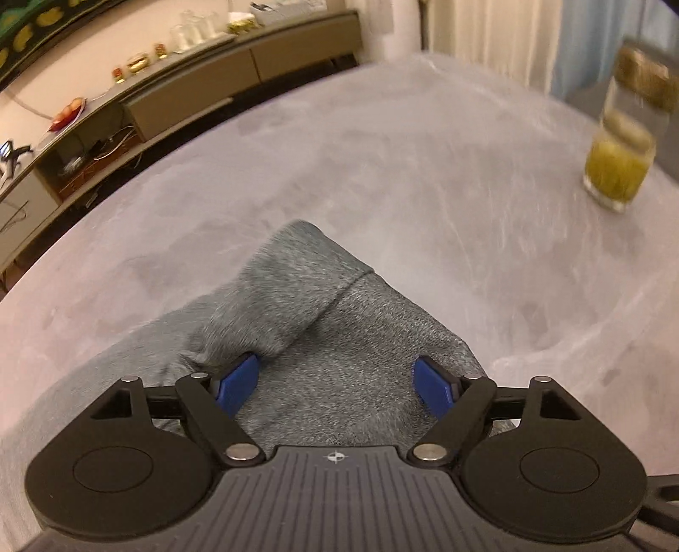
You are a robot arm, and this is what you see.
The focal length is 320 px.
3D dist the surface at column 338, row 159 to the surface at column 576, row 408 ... 30 centimeters
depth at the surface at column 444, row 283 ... 21 centimeters
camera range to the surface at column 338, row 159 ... 31 centimeters
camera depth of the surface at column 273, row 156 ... 32 centimeters
